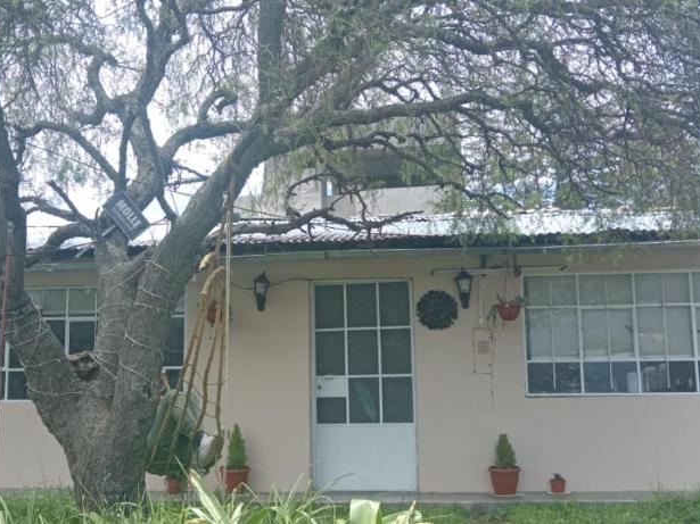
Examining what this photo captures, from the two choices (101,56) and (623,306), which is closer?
(101,56)

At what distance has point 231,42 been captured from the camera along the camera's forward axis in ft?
23.7

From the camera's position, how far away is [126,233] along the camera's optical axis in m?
6.11

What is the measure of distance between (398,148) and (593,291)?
3231 mm

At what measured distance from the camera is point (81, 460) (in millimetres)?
5888

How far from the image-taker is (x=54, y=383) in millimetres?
6050

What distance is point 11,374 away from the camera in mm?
10145

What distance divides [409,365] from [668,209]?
12.2 feet

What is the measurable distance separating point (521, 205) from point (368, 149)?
1.51m

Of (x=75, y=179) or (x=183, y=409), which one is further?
(x=75, y=179)

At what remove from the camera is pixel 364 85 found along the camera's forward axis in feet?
21.7

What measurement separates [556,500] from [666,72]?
177 inches

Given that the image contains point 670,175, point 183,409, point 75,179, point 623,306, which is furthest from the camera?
point 623,306

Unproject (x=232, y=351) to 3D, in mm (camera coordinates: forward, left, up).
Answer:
(9940, 1312, -1006)

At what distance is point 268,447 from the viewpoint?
32.0 feet

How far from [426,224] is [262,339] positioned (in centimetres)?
223

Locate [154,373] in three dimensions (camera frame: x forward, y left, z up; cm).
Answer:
(601, 133, -76)

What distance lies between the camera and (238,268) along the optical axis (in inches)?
391

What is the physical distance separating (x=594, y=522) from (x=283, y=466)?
3.36m

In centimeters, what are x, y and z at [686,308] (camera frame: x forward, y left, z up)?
(985, -362, -50)

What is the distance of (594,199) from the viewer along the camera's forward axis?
741 centimetres

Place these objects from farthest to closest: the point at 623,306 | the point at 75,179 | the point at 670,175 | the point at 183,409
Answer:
the point at 623,306, the point at 75,179, the point at 670,175, the point at 183,409
